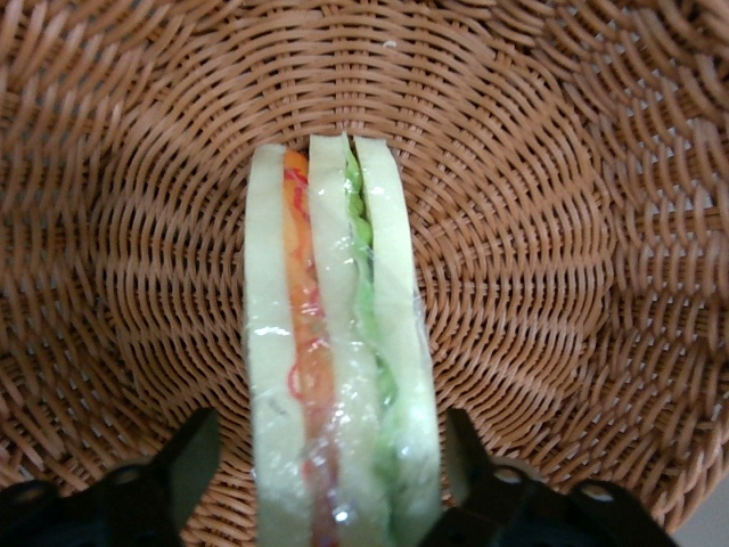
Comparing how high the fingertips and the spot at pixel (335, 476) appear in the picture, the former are higher.
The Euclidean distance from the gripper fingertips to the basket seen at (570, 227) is 118 mm.
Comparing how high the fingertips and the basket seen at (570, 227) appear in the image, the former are lower.
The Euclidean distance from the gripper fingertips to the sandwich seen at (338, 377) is 54 mm.
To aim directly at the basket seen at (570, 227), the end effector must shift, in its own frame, up.
